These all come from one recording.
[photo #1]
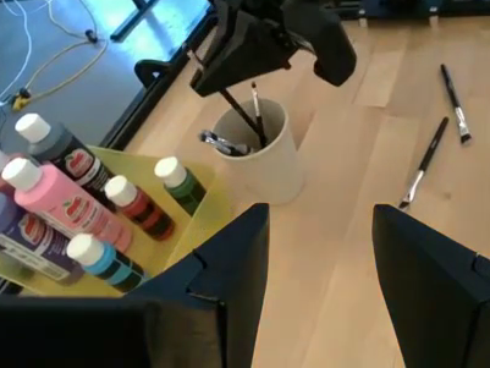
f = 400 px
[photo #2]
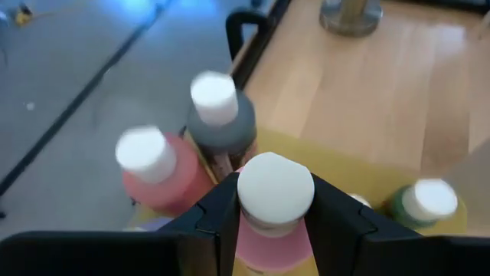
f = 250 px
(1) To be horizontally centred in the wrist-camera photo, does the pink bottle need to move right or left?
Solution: right
